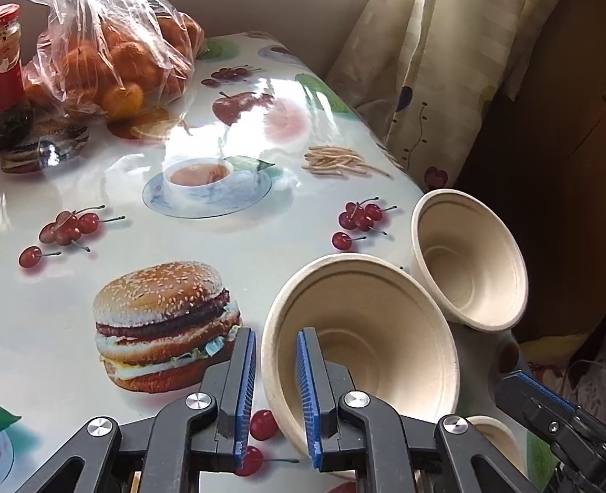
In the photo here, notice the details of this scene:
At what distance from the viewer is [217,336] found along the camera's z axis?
0.193m

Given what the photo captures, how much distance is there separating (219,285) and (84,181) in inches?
5.70

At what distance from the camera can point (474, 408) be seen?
223 millimetres

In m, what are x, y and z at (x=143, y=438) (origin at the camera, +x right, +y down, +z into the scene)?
(-0.039, 0.048, 0.063)

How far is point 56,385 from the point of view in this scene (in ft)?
0.444

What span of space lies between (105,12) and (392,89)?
56.7 cm

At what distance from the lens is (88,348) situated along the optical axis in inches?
6.14

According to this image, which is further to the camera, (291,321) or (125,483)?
(291,321)

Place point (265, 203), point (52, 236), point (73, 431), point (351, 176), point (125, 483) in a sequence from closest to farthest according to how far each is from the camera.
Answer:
point (125, 483), point (73, 431), point (52, 236), point (265, 203), point (351, 176)

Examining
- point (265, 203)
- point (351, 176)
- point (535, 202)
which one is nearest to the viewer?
point (265, 203)

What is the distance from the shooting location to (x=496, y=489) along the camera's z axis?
0.047m

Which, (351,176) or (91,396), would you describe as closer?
(91,396)

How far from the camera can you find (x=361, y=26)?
0.529 meters

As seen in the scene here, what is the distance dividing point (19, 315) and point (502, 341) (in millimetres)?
405

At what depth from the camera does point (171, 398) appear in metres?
0.161

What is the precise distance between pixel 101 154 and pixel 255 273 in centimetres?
17.4

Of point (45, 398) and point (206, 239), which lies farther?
point (206, 239)

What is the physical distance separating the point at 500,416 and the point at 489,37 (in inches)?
19.18

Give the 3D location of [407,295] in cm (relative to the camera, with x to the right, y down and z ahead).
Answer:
(6.1, 2.8, 17.9)

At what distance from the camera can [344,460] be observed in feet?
0.218

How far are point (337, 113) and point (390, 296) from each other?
270 mm

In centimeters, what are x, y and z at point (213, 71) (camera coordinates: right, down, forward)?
(-11.2, -22.8, 36.5)

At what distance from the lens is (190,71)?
300mm
